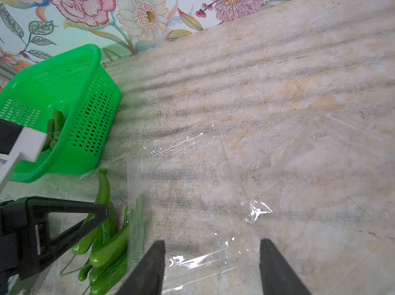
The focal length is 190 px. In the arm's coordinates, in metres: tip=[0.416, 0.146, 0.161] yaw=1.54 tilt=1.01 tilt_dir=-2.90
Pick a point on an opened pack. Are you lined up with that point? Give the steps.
Opened pack: at (190, 170)
Spot straight below the gripper: (265, 255)
Gap right in the image ≈ -0.102 m
Gap up in the image ≈ 0.108 m
Image right, in the arm's axes = (cos(yaw), sin(yaw)) = (cos(1.54), sin(1.54)) = (0.031, 1.000)
Image up, in the arm's axes = (-sin(yaw), cos(yaw)) = (-1.000, 0.031)
Move = gap right × image right + gap up × image up = -0.102 × (0.031, 1.000) + 0.108 × (-1.000, 0.031) = (-0.111, -0.099) m
Goal = tip + move = (0.416, 0.146) + (-0.111, -0.099) = (0.305, 0.047) m
Distance to move = √((-0.111)² + (-0.099)²) = 0.149 m
Lined up (within 0.02 m)? 0.149 ≥ 0.02, so no
